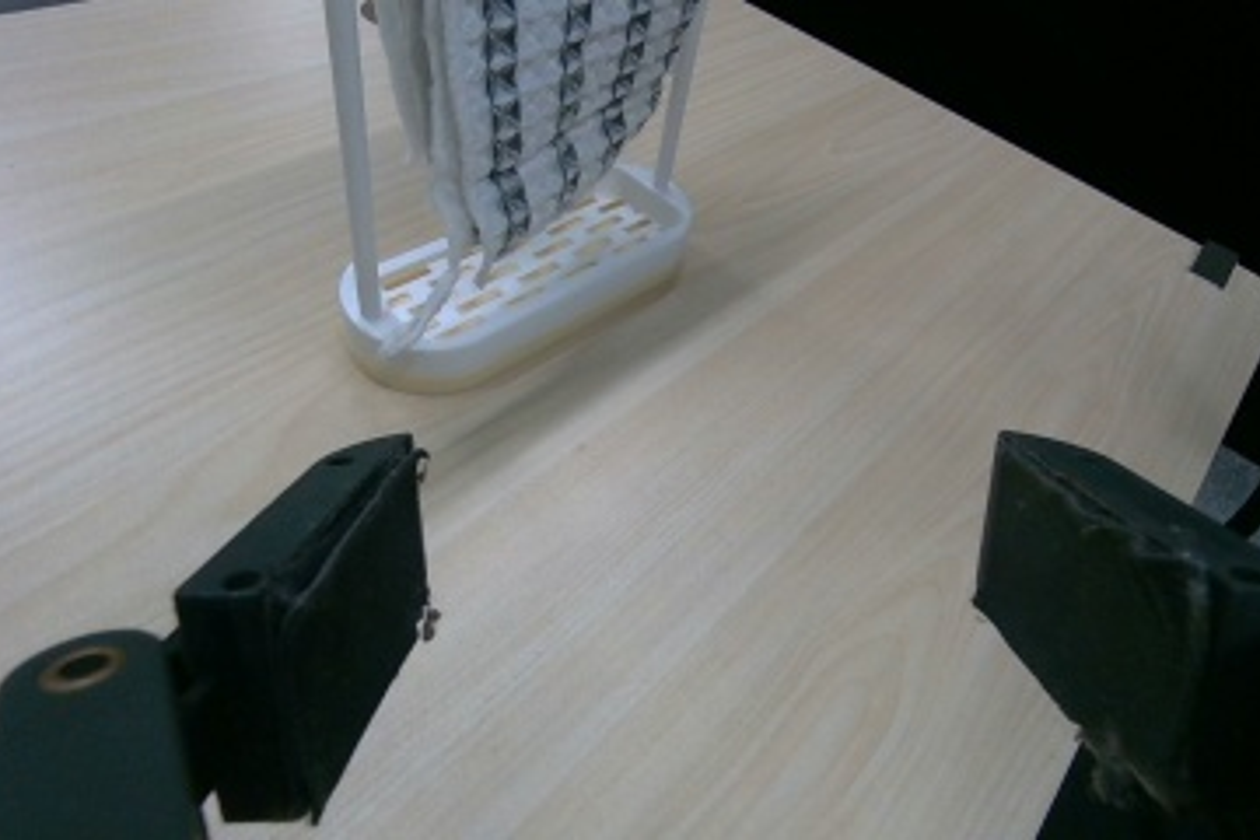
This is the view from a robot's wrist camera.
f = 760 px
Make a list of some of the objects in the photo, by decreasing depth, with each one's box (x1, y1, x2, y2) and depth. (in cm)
1. white plastic rack: [326, 0, 707, 392], 34.6 cm
2. white patterned cloth: [374, 0, 700, 315], 21.9 cm

